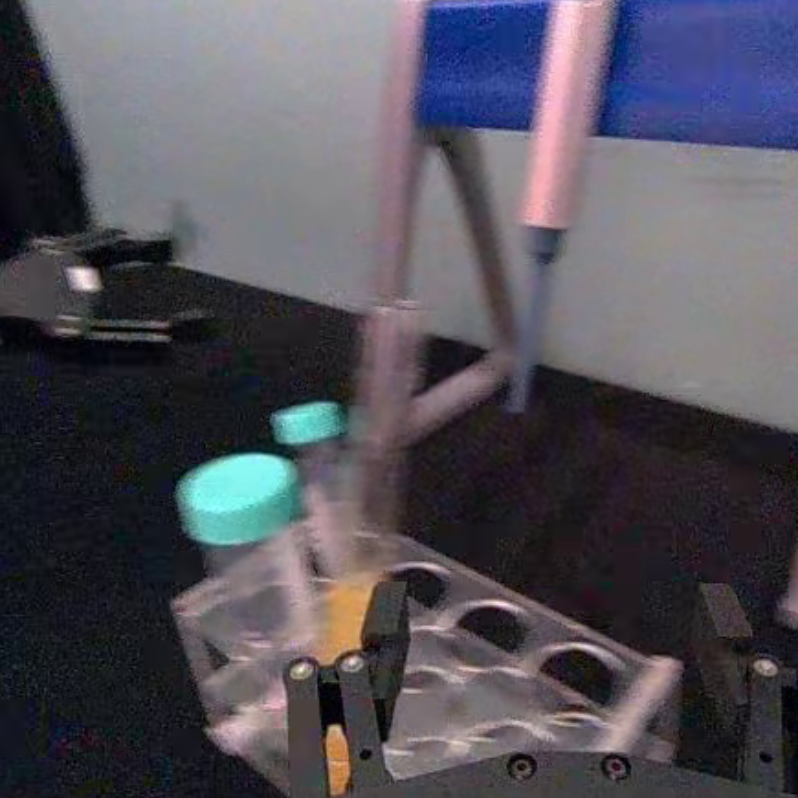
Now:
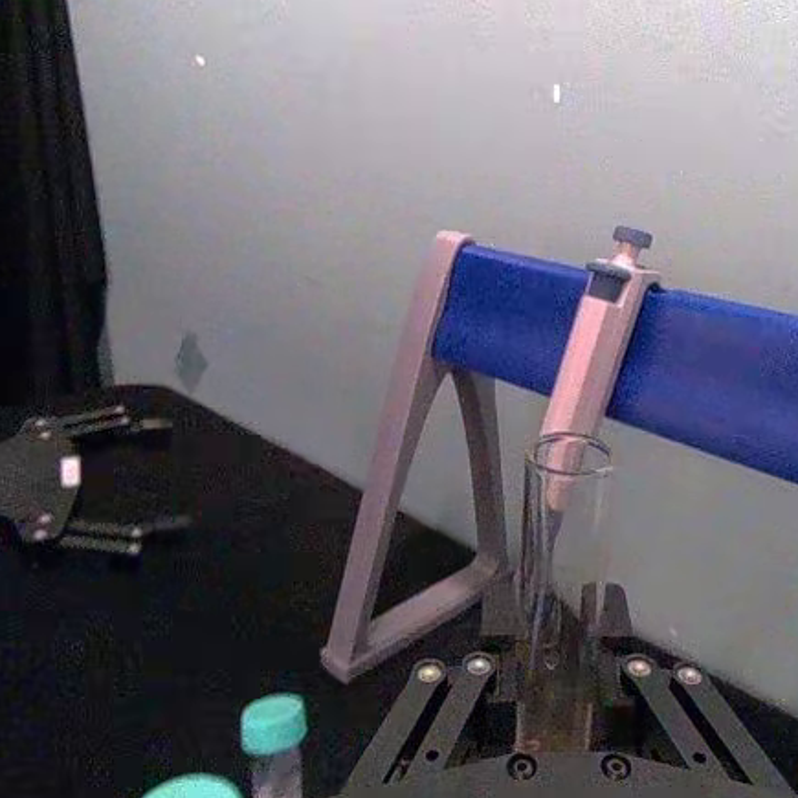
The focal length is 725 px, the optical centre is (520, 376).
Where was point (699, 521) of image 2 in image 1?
[703, 268]
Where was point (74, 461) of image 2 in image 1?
[87, 271]
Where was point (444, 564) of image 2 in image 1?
[466, 357]
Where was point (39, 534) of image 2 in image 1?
[66, 331]
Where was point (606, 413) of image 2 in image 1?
[597, 131]
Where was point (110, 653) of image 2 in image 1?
[160, 465]
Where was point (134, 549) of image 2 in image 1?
[163, 338]
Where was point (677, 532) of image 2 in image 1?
[683, 284]
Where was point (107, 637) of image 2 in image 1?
[154, 453]
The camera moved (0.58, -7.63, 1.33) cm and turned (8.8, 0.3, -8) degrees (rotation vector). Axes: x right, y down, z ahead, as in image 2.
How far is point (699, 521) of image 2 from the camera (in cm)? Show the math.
In image 1: (703, 268)
Lens distortion: small
Corrected for the turn = (703, 268) rotated by (-8.8, -0.3, 8) degrees = (703, 406)
Disparity in y = 406 - 521 = -115 px
Pixels from centre = 406 - 376 = 30 px
Depth = (focal length × move down - pixels from centre × move ahead) / disparity = (725 × (-7.63) - 30 × 1.33) / (-115) = (-5531.75 - 39.9) / (-115) = -5571.65 / (-115) = 48.4 cm
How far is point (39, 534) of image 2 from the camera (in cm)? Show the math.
In image 1: (66, 331)
Lens distortion: small
Corrected for the turn = (66, 331) rotated by (-8.8, -0.3, 8) degrees = (66, 379)
Disparity in y = 379 - 534 = -155 px
Pixels from centre = 379 - 376 = 3 px
Depth = (focal length × move down - pixels from centre × move ahead) / disparity = (725 × (-7.63) - 3 × 1.33) / (-155) = (-5531.75 - 3.99) / (-155) = -5535.74 / (-155) = 35.7 cm
